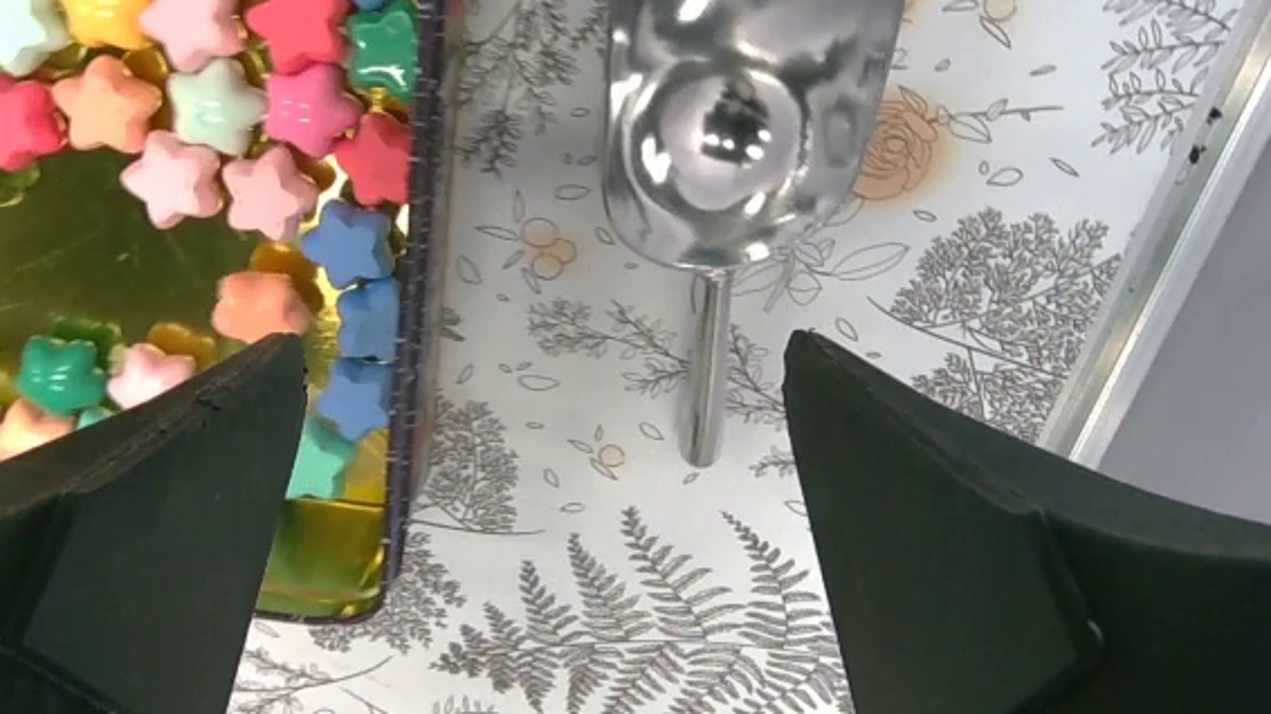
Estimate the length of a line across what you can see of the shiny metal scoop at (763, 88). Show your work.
Actual span ~ 5.8 cm
Edges: (608, 65), (876, 106)
Apparent span = sqrt((876 - 608)**2 + (106 - 65)**2) = 271 px
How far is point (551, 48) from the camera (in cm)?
22.1
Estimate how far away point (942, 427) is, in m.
0.099
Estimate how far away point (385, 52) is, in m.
0.207
